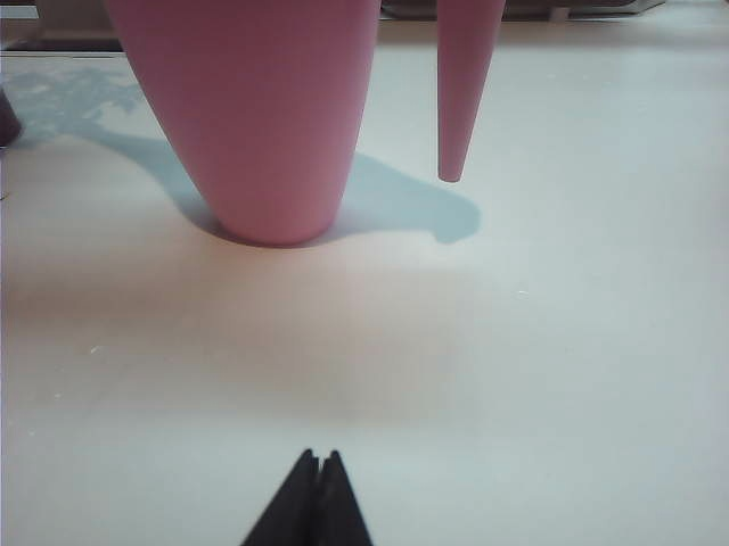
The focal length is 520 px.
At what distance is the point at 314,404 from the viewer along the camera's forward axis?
0.24 meters

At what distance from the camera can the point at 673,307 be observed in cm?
28.4

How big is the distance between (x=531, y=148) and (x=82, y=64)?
1.709 feet

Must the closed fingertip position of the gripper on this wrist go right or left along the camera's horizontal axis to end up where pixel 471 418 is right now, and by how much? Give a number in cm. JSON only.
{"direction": "right", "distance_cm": 5.4}

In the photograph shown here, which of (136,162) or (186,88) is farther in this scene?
(136,162)

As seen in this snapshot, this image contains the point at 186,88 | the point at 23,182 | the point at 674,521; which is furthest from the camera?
the point at 23,182

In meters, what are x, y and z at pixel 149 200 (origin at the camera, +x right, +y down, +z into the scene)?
(-0.161, -0.051, 0.378)

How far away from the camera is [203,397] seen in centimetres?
24.5

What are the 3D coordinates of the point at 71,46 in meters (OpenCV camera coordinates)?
(-0.382, -0.288, 0.662)

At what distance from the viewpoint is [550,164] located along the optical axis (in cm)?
40.6

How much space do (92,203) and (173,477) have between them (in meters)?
0.24

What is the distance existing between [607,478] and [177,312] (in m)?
0.23

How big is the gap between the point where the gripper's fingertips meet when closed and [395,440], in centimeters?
13.7

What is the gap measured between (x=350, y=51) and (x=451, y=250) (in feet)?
0.45

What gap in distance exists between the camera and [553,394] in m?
0.24

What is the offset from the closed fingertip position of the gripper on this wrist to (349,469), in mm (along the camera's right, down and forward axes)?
(0, 46, 121)

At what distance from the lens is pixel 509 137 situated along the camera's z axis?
0.44 m

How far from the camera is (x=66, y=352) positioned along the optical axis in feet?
0.88

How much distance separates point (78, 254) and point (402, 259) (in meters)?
0.21

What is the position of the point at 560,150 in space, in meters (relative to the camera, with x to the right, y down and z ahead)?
(0.155, -0.098, 0.423)

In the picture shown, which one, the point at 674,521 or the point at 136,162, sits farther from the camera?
the point at 136,162

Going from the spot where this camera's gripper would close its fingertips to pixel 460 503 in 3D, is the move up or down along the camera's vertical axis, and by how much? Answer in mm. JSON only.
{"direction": "down", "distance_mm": 54}

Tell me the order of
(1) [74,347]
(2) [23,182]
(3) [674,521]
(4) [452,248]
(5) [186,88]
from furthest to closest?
(2) [23,182] → (4) [452,248] → (1) [74,347] → (5) [186,88] → (3) [674,521]

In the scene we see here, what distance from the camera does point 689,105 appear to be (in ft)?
1.59

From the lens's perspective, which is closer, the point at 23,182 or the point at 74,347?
the point at 74,347

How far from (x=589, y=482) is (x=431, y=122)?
343mm

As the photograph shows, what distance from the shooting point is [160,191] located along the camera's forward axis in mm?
387
